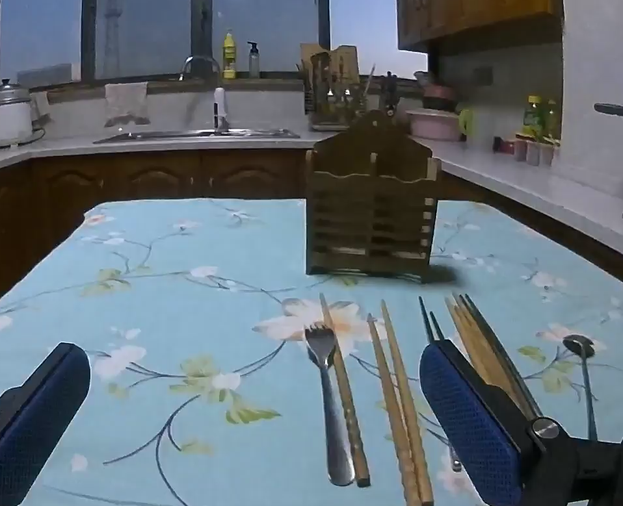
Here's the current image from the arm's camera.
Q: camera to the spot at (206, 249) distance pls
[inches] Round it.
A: 20 in or so.
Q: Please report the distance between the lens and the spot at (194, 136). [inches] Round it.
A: Depth: 65 in.
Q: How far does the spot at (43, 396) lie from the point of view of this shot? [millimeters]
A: Approximately 71 mm.
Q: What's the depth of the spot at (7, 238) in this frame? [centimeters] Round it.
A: Depth: 113 cm.
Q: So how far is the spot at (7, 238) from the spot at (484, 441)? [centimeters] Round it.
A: Estimated: 153 cm.
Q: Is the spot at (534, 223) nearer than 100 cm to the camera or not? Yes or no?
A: Yes
